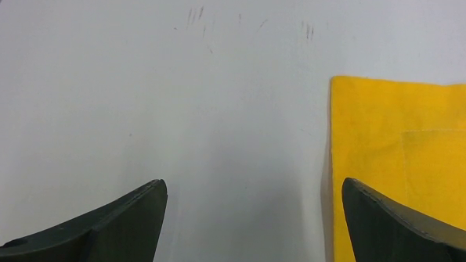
[request] Does the end effector have to travel left to line up with the cloth at (417,141)?
1: No
2: Yes
[reply] 1
